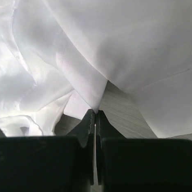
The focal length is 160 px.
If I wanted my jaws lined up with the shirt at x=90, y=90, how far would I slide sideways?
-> 6 mm left.
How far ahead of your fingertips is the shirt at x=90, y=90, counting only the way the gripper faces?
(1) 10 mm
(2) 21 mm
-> 2
